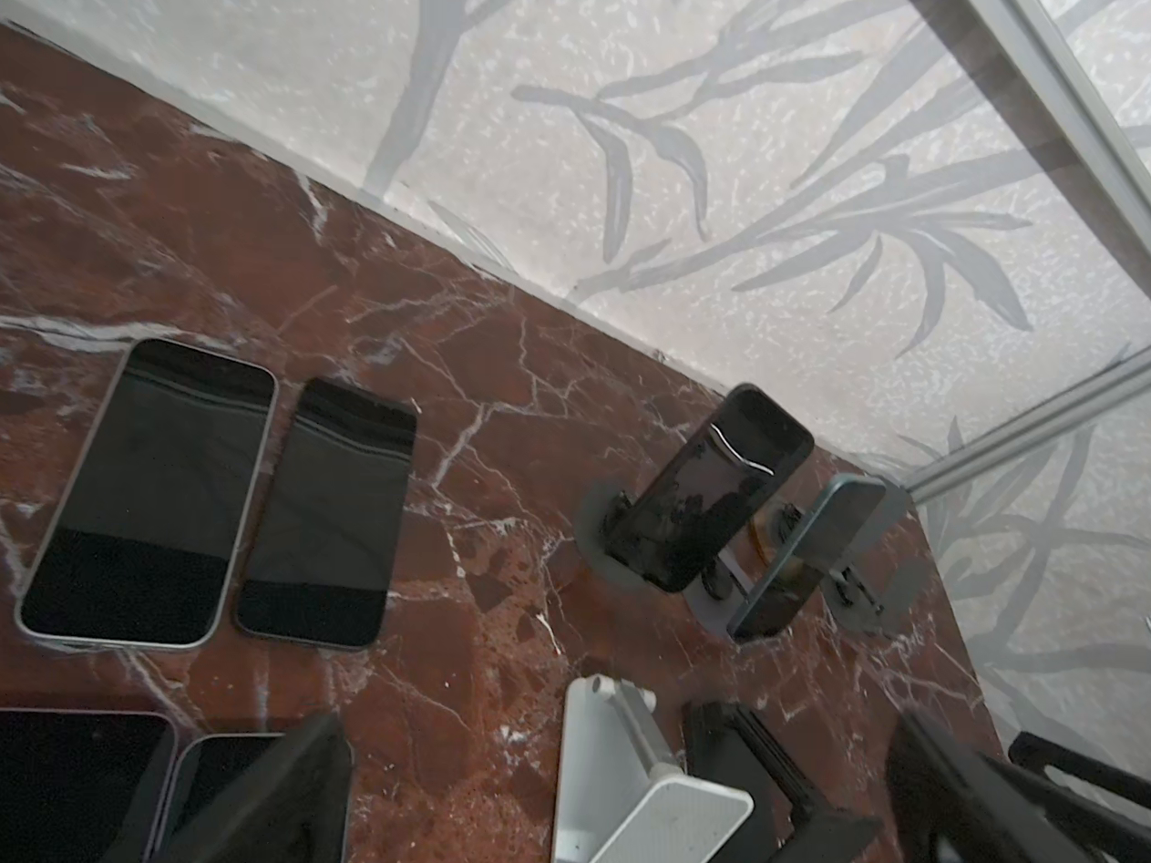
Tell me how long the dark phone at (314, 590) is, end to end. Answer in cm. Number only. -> 14.3
